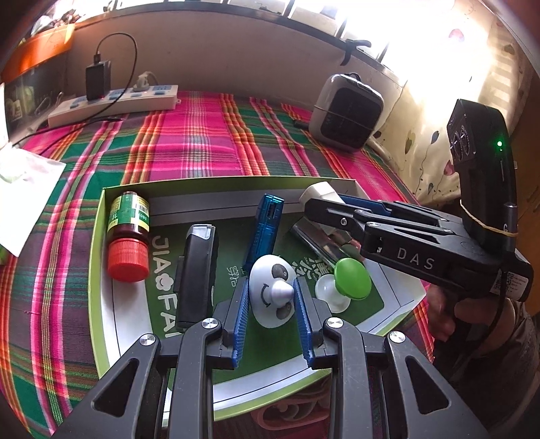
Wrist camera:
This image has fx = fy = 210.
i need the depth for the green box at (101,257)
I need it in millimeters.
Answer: 97 millimeters
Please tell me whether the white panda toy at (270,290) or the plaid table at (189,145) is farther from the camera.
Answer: the plaid table
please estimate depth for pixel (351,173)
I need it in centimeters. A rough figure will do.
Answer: 31 centimeters
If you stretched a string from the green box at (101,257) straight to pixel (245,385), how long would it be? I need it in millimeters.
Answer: 118 millimeters
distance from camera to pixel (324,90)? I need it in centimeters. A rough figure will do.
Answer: 28 centimeters
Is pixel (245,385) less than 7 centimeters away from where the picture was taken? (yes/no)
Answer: no
